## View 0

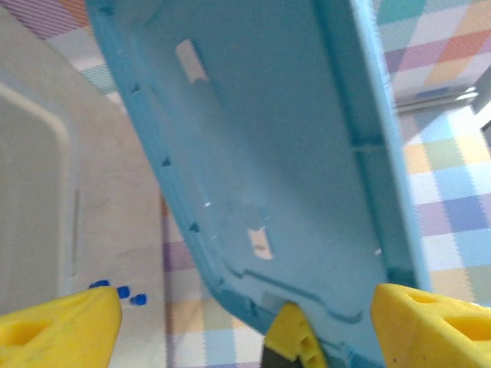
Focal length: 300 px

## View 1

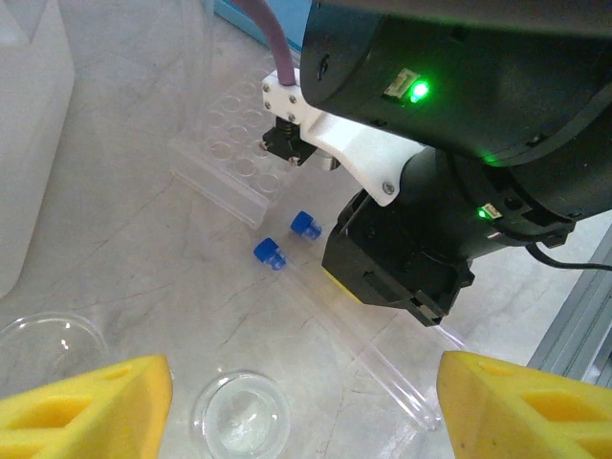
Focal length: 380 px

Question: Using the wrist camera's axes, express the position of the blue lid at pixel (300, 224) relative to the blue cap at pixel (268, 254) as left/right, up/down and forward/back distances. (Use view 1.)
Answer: 21 mm right, 20 mm up, 14 mm forward

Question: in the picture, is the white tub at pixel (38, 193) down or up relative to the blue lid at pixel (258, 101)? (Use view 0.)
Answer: down

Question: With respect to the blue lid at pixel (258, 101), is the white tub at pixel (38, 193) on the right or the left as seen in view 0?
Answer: left

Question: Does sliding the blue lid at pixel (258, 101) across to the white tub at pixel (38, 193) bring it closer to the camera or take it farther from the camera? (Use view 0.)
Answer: farther

